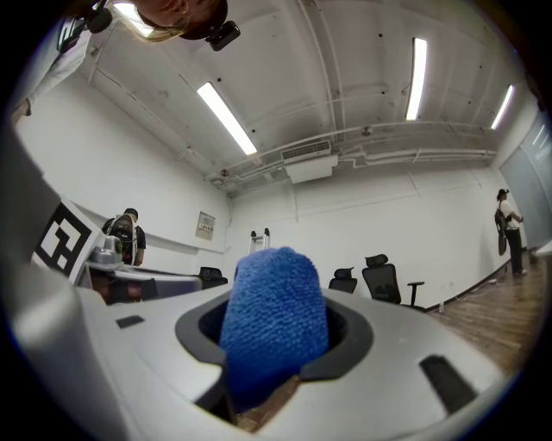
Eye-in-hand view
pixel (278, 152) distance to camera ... 2.7 m.
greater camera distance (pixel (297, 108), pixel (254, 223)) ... Pixel (254, 223).
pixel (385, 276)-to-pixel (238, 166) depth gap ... 1.5 m.
